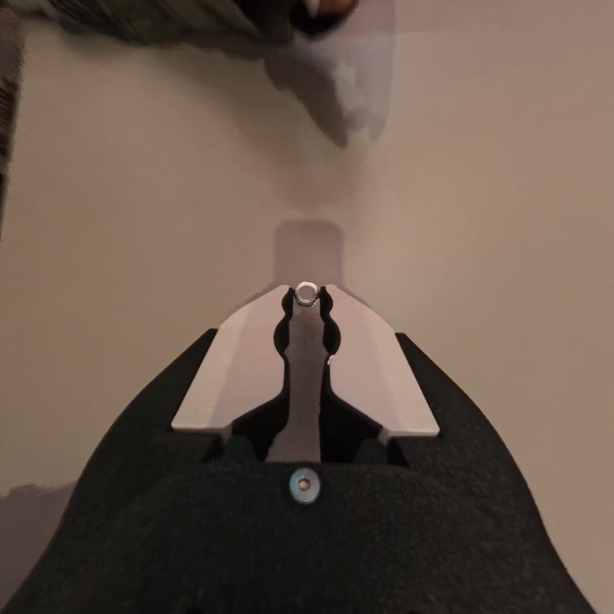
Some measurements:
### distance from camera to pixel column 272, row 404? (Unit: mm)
Approximately 68 mm.

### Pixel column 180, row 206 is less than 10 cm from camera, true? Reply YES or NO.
NO

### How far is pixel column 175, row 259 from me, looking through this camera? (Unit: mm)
Close to 192 mm.

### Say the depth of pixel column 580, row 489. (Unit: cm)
It's 17 cm away.

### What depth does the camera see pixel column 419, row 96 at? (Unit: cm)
I'd estimate 19 cm.

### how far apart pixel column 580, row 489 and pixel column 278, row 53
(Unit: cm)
The distance is about 38 cm.

